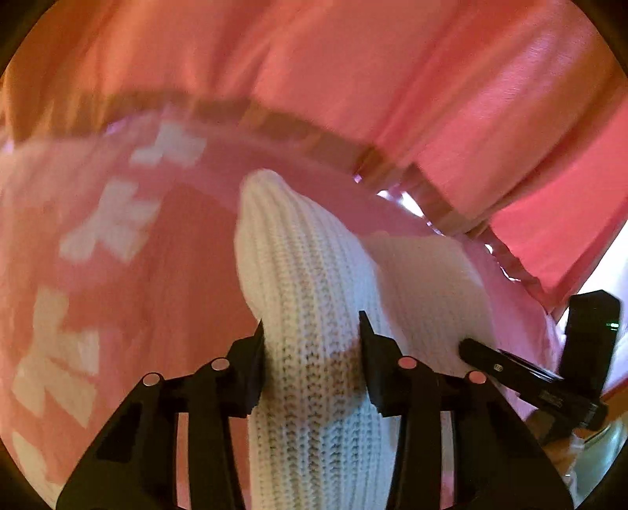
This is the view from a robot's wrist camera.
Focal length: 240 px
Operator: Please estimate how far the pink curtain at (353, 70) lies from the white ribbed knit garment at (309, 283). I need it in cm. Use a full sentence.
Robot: distance from the pink curtain at (353, 70) to the white ribbed knit garment at (309, 283) is roughly 28.7 centimetres
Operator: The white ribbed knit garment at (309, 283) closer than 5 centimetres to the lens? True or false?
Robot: false
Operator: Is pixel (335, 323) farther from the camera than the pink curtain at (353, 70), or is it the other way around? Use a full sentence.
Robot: As for pixel (335, 323) and the pink curtain at (353, 70), the farther away is the pink curtain at (353, 70).
